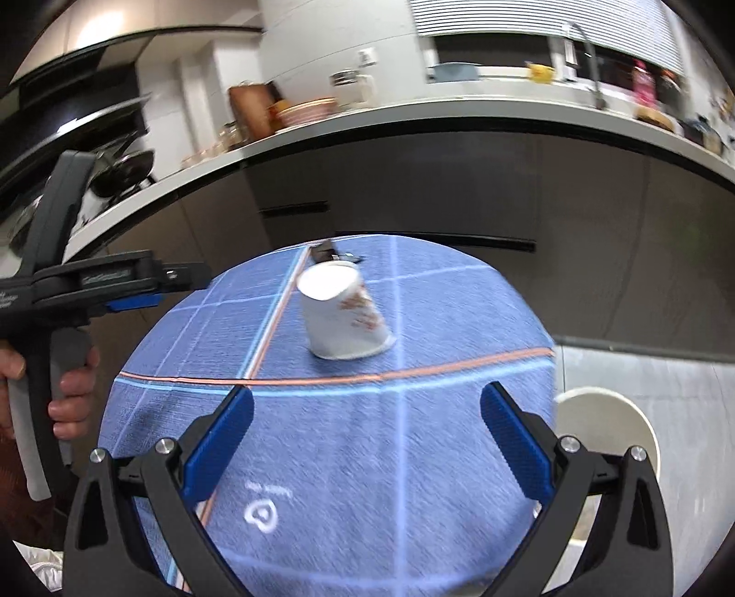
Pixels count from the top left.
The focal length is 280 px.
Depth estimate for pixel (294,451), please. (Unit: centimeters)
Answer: 19.3 centimeters
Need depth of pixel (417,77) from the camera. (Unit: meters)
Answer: 0.967 meters
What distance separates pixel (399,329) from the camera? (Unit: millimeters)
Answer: 284 millimeters
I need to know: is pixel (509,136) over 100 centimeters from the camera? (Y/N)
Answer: N
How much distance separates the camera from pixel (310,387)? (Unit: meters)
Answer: 0.245 meters
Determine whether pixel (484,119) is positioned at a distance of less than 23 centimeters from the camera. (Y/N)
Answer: N
